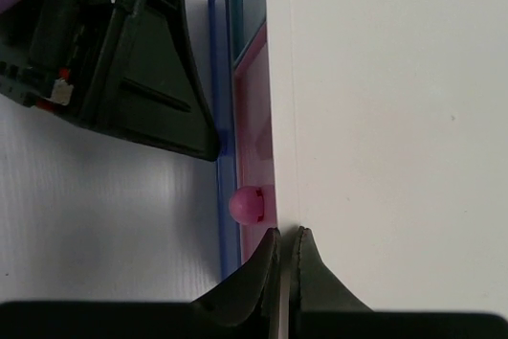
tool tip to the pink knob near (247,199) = 2.4 cm
